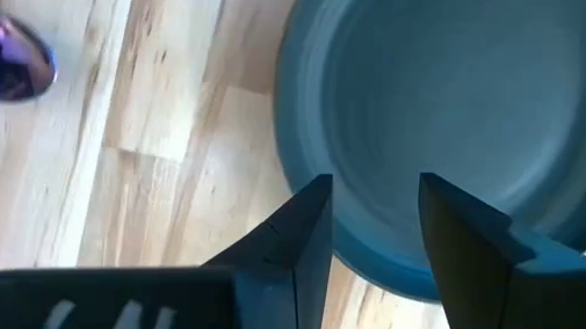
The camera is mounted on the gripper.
Is the right half of the image free of the part of the plate at x=470, y=71?
1. no
2. yes
1. no
Laying a cloth over one half of the frame, right or left, which half leaves the part of the plate at x=470, y=71 uncovered?
1. left
2. right
1. left
